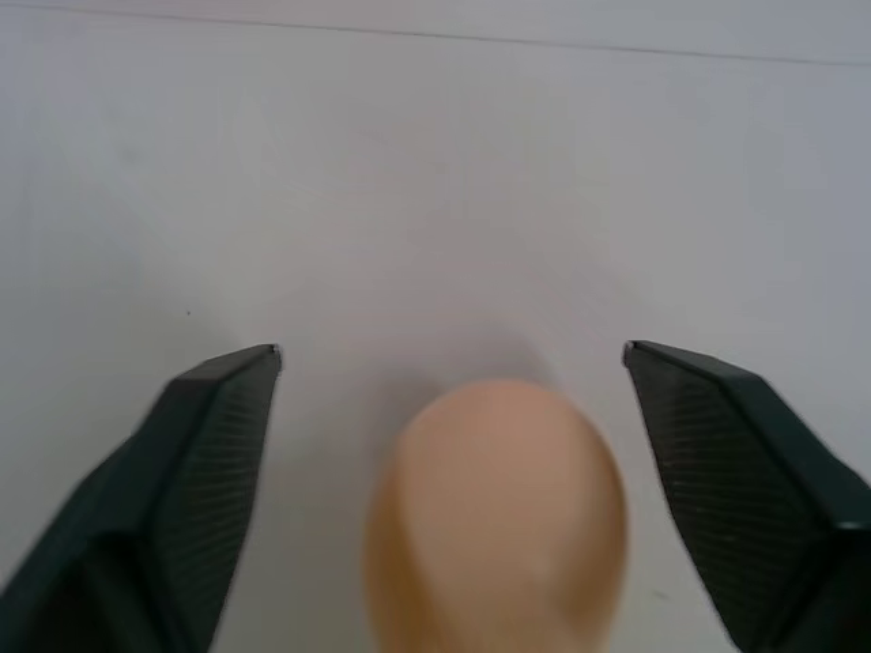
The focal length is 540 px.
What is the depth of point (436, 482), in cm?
7.8
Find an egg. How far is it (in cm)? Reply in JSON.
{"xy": [494, 551], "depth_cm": 7.4}
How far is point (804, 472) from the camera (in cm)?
5.9
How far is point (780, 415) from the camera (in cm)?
6.7
